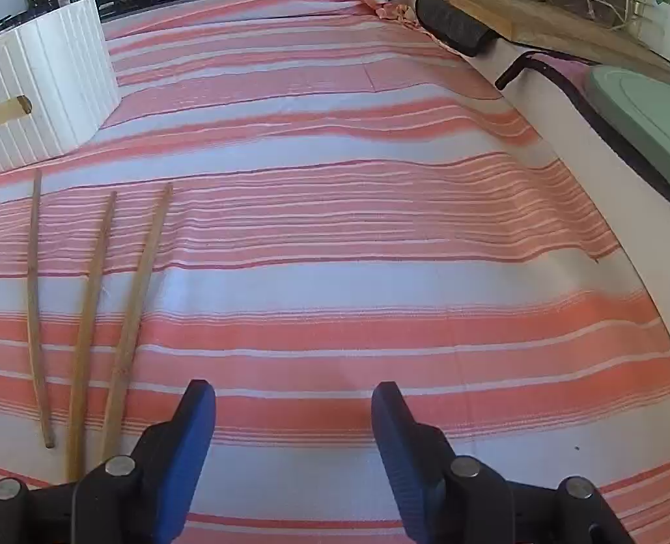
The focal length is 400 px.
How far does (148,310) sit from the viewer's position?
0.522 feet

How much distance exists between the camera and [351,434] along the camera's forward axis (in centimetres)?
12.4

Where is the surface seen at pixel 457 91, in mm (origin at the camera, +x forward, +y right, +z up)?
(301, 106, 150)

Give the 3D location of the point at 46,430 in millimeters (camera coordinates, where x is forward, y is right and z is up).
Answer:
(115, -109, -61)

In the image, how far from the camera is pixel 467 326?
0.15 metres

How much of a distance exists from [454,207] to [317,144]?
0.10m

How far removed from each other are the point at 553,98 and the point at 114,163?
0.30 m

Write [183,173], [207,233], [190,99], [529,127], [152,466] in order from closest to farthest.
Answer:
[152,466] → [207,233] → [183,173] → [529,127] → [190,99]

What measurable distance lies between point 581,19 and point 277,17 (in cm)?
46.0

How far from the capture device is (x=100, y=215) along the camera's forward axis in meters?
0.21

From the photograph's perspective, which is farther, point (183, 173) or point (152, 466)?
point (183, 173)

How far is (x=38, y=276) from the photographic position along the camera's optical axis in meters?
0.17

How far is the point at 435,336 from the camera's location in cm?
14.9

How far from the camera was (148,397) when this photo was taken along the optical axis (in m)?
0.13

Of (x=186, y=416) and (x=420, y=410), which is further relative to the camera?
(x=420, y=410)

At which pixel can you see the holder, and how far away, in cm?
(38,120), 24.3 cm

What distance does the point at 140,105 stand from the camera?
32.6 cm

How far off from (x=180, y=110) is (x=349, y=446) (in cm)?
30.0
